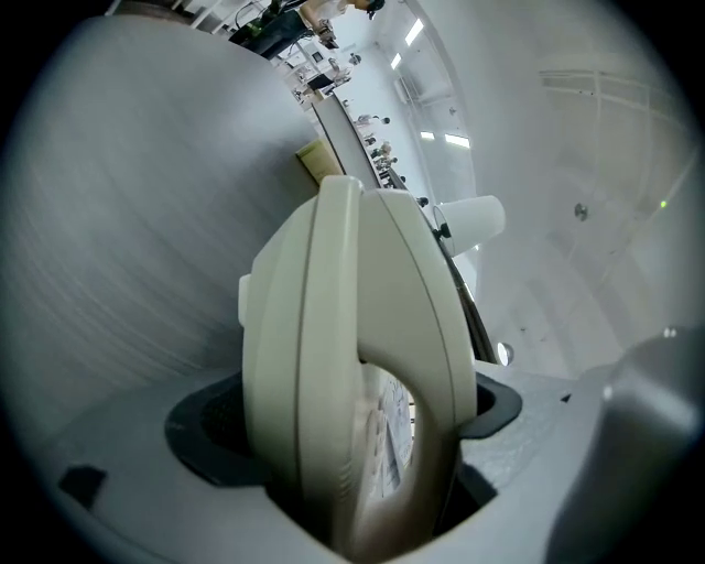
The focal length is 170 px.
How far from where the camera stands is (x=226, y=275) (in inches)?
3.64

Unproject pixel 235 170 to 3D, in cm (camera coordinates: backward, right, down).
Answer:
(-11.4, -10.4, -9.7)

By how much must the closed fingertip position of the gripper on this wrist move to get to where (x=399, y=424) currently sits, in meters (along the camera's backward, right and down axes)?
(-0.112, 0.071, 0.192)

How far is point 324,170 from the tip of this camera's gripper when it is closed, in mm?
260

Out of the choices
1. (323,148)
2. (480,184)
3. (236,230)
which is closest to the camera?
(236,230)

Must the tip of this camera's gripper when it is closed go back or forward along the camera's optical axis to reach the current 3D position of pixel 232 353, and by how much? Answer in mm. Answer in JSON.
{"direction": "back", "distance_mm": 29}

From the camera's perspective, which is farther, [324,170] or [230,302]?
[324,170]

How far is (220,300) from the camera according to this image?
8.5 cm

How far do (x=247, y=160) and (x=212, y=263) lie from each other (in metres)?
0.120

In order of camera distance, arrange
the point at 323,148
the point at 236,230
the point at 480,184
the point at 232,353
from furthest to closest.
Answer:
1. the point at 480,184
2. the point at 323,148
3. the point at 236,230
4. the point at 232,353

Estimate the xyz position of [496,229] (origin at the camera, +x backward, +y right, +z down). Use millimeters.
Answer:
(-365, 396, -137)

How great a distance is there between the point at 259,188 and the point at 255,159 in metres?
0.043

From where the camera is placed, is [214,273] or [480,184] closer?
[214,273]

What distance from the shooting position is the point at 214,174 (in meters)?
0.094

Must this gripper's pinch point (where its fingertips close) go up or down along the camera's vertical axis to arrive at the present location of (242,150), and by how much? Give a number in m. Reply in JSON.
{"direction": "up", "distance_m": 0.184}

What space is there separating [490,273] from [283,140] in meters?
4.411

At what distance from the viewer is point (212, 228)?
8.9 cm

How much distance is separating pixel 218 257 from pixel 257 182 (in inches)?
3.72

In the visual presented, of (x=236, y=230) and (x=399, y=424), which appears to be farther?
(x=399, y=424)

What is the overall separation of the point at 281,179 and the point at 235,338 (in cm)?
18.2

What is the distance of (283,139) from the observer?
0.202 metres

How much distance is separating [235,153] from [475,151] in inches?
110.61

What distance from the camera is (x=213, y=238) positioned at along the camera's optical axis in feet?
0.291

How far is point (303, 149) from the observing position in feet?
0.688

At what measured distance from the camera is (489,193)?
198.4 cm

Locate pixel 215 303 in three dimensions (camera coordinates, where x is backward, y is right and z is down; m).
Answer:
(-0.081, -0.080, 0.014)

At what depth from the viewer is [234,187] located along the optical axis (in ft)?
0.364
